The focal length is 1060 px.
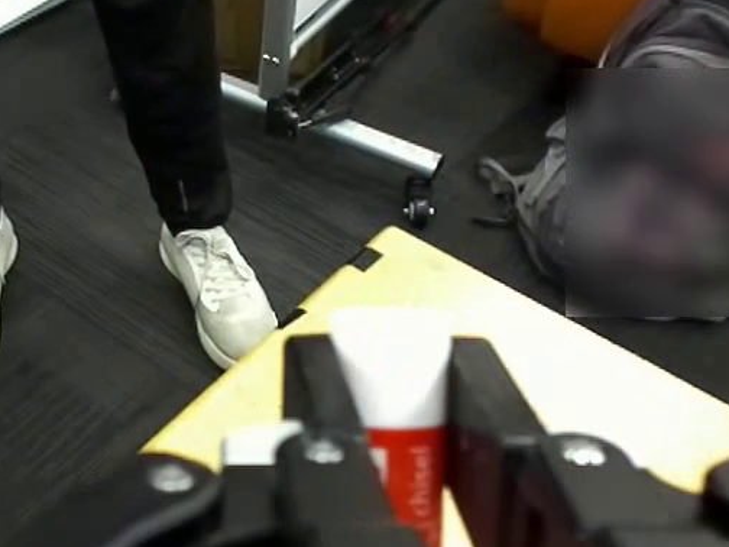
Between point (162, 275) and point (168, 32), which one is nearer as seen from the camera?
point (168, 32)

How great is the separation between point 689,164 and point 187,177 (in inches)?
25.83

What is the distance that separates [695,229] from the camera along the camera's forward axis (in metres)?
1.480

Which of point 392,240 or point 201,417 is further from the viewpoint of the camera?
point 392,240

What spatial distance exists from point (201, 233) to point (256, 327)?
0.534 feet

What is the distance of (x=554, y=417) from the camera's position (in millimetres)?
509

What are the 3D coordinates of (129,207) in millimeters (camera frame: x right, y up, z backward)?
(-383, 107, -1692)

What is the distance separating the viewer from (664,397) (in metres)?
0.530

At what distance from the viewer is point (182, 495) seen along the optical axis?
11.5 cm

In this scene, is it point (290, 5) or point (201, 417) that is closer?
point (201, 417)

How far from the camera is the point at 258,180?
1.737 m

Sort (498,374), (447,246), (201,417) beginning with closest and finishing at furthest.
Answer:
(498,374)
(201,417)
(447,246)

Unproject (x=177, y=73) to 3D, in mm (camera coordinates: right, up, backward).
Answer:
(-226, 241, -1258)

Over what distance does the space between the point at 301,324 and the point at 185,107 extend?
835 mm

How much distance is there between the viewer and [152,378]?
144.5 cm

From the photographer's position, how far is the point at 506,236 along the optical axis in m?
1.707

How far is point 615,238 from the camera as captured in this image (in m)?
1.496

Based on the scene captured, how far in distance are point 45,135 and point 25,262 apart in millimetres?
319

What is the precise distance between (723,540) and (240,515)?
51 mm

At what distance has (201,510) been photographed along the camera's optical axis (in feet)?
0.377

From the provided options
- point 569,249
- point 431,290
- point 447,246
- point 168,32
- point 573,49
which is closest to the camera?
point 431,290

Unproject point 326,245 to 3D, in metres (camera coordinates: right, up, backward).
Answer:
(-0.063, 0.044, -1.653)

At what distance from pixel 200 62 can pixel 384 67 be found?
2.559 feet
